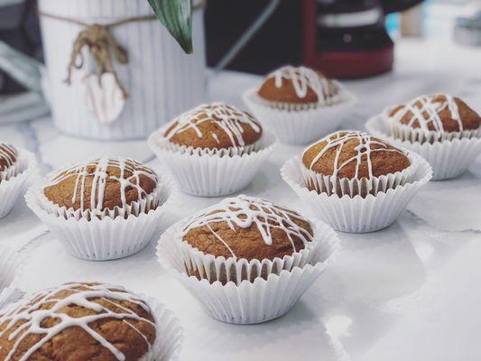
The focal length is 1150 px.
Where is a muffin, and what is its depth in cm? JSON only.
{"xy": [247, 258], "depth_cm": 52.5}
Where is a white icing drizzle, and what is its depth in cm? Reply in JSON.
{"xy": [250, 217], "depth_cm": 53.8}
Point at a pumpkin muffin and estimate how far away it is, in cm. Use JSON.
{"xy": [248, 230], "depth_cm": 53.3}
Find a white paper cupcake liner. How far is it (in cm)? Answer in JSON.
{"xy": [238, 287], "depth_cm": 51.3}
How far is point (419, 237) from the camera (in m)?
0.60
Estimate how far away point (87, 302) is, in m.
0.47
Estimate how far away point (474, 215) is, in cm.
62.6
